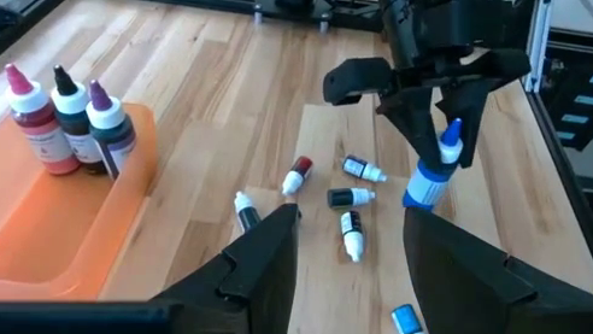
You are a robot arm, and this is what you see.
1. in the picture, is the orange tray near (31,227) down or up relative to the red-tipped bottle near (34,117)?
Down
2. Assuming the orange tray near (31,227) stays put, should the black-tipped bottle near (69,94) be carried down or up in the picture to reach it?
Down
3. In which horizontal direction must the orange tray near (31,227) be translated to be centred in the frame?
Right
